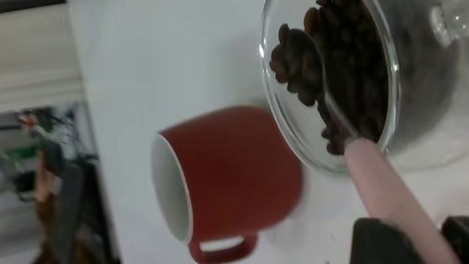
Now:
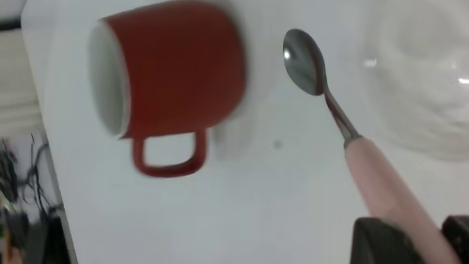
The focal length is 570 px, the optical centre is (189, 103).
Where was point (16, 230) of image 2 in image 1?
[50, 157]
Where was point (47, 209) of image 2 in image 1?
[83, 154]
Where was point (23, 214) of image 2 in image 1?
[58, 145]
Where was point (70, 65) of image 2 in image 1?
[117, 66]
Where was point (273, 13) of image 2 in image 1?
hidden
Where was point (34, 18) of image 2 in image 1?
[81, 2]
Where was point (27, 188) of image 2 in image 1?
[63, 127]
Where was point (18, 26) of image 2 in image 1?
[63, 2]
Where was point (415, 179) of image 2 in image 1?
out of view
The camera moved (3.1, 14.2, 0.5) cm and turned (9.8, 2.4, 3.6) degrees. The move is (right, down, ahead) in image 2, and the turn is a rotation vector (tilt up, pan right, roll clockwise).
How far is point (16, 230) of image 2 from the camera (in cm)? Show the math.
Match in image 1: (50, 157)
Lens distortion: small
Without the rotation = (50, 157) rotated by (-9.8, -2.4, -3.6) degrees = (26, 269)
Parallax in y = 269 - 230 = 39 px
Pixels from centre = 269 - 103 = 166 px
Depth = (focal length × move down - pixels from centre × move ahead) / parallax = (570 × 14.2 - 166 × 0.5) / 39 = (8094 - 83) / 39 = 8011 / 39 = 205.4 cm
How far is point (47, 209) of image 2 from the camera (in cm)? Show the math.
Match in image 1: (83, 154)
Lens distortion: small
Without the rotation = (83, 154) rotated by (-9.8, -2.4, -3.6) degrees = (61, 263)
Parallax in y = 263 - 209 = 54 px
Pixels from centre = 263 - 103 = 160 px
Depth = (focal length × move down - pixels from centre × move ahead) / parallax = (570 × 14.2 - 160 × 0.5) / 54 = (8094 - 80) / 54 = 8014 / 54 = 148.4 cm
